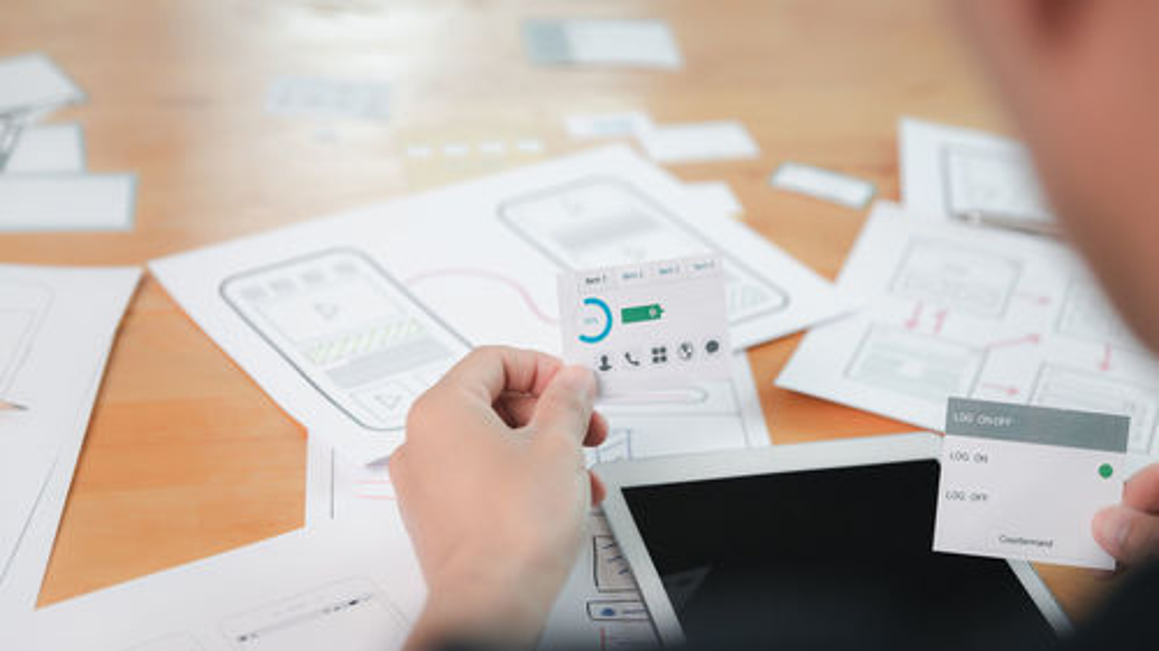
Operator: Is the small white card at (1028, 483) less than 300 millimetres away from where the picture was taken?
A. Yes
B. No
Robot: B.
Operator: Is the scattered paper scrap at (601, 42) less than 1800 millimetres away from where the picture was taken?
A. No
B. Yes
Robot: B.
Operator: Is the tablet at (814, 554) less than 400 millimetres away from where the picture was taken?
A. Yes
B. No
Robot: B.
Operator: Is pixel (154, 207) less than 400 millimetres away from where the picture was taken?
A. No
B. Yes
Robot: A.
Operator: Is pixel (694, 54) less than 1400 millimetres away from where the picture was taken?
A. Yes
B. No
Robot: A.
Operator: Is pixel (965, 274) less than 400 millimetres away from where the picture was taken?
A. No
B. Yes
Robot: A.
